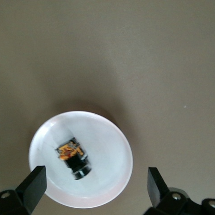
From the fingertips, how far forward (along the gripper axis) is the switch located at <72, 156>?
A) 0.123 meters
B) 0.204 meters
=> A
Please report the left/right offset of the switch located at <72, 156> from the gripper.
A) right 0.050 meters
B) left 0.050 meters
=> B
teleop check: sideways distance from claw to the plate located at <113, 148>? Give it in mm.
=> Right 18 millimeters
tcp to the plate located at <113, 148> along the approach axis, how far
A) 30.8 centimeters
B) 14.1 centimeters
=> B
